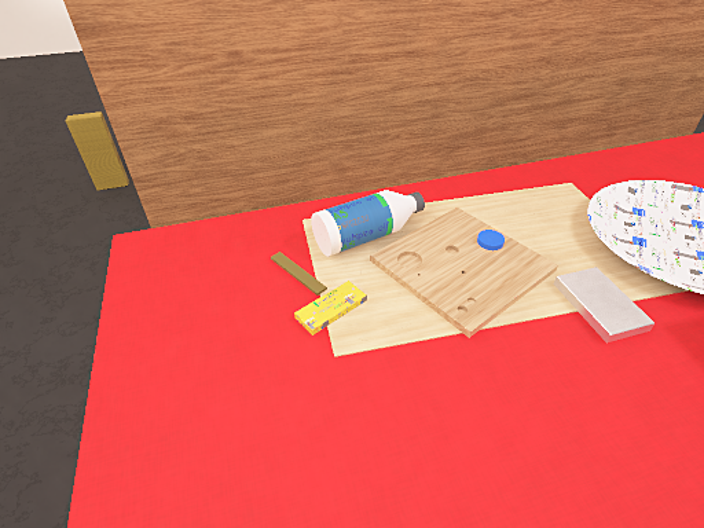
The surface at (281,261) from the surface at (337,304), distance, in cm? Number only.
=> 11.9
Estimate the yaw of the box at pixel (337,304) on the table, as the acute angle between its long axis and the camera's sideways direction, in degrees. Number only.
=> 41
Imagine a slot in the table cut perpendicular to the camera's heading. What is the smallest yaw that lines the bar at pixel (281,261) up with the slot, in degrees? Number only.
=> 46
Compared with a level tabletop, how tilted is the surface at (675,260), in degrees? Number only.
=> 0
